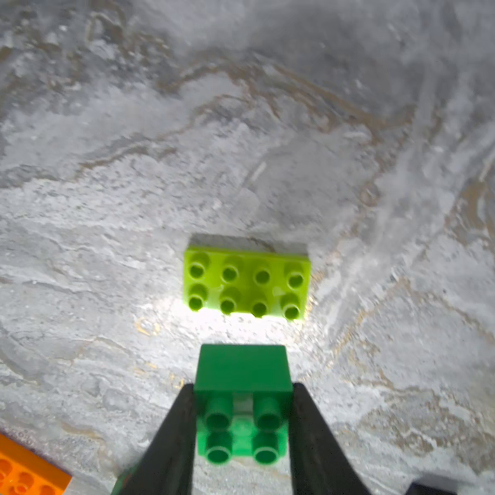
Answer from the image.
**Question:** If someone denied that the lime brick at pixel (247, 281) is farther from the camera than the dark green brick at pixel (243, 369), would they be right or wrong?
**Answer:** wrong

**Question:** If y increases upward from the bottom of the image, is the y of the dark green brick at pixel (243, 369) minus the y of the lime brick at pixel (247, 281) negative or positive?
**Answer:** negative

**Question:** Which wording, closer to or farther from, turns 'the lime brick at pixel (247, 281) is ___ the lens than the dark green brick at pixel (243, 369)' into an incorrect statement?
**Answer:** closer to

